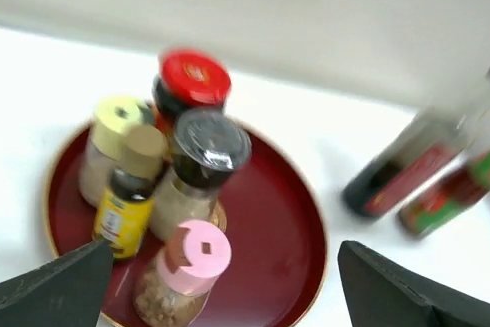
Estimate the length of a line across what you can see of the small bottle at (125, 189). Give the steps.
Physical size: about 3.2 cm
Edge pixels: (108, 184), (151, 197)
Size in the image = sqrt((151 - 108)^2 + (197 - 184)^2) = 45 px
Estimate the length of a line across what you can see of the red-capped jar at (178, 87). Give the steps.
Physical size: about 7.0 cm
Edge pixels: (154, 100), (222, 66)
Size in the image = sqrt((222 - 154)^2 + (100 - 66)^2) = 76 px
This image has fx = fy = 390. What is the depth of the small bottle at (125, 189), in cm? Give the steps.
Distance from the camera = focal length * physical size / size in the image = 390 * 3.2 / 45 = 27.7 cm
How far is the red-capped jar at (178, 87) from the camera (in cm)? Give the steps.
Distance from the camera = focal length * physical size / size in the image = 390 * 7.0 / 76 = 35.9 cm
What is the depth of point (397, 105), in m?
0.760
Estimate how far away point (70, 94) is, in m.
0.455
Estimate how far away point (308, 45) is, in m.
0.617
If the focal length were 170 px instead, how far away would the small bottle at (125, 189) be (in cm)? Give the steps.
Distance from the camera = focal length * physical size / size in the image = 170 * 3.2 / 45 = 12.1 cm
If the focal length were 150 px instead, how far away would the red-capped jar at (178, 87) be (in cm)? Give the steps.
Distance from the camera = focal length * physical size / size in the image = 150 * 7.0 / 76 = 13.8 cm
